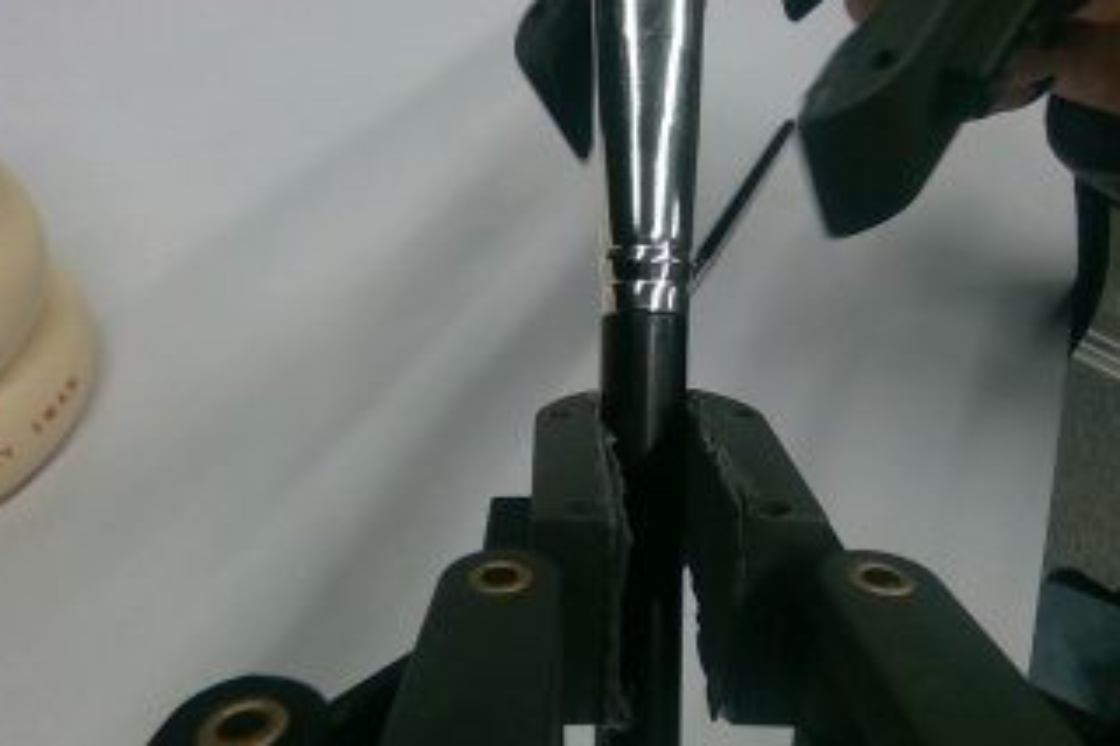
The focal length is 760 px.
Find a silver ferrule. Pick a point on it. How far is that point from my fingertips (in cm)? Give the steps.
Where the fingertips would meet: at (642, 460), depth ≈ 11.4 cm
Silver ferrule: at (645, 57), depth ≈ 9.2 cm
Forward = object depth − fingertip depth = 9.2 − 11.4 = -2.2 cm
Right of the fingertips ≈ -0.1 cm
Down from the fingertips ≈ -5.0 cm
Straight-line distance = √(forward² + right² + down²) = √((-2.2)² + (-0.1)² + (-5.0)²) = 5.5 cm
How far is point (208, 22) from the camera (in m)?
0.328
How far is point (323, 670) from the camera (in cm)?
18.8
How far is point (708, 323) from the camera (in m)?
0.279
